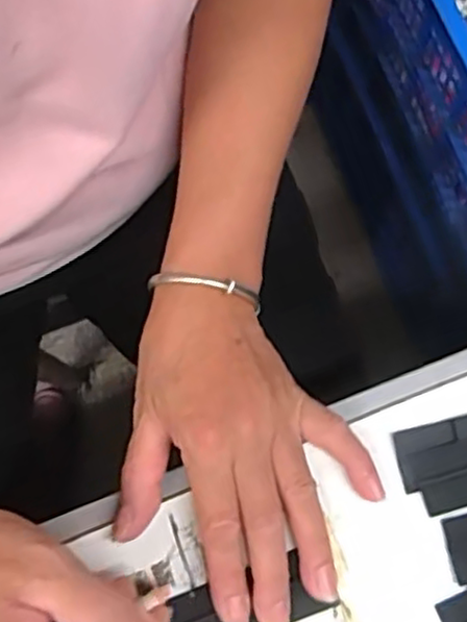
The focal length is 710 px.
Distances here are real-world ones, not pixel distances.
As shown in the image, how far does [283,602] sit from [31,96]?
25.8 centimetres

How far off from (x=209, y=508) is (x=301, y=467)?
0.160 ft

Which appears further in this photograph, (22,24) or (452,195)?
(452,195)

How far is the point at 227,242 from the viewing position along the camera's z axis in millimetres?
374

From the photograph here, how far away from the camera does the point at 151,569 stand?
359 mm

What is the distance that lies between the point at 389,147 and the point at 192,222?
1.826 ft

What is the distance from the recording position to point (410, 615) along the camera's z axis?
13.60 inches

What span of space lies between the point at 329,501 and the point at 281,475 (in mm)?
33

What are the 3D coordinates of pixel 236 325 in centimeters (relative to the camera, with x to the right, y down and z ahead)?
(0.2, 0.7, 37.3)

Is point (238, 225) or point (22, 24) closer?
point (22, 24)

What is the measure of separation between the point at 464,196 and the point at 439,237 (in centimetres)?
9.8

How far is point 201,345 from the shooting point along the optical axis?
14.15 inches

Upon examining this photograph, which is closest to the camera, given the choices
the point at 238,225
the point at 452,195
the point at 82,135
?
the point at 82,135

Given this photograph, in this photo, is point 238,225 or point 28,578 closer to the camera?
point 28,578

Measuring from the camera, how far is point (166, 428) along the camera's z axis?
0.359m

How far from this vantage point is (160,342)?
14.42 inches

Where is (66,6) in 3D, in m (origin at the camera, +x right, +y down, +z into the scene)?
(-0.064, -0.117, 0.273)

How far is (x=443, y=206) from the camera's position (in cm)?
77.7

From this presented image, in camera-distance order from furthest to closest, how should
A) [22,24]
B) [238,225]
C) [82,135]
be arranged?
[238,225] > [82,135] > [22,24]

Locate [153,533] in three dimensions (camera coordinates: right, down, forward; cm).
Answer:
(-3.9, 11.0, 36.3)

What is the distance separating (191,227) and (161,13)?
0.118 m

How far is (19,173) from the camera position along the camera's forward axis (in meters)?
0.358

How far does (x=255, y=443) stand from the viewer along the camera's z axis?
344mm
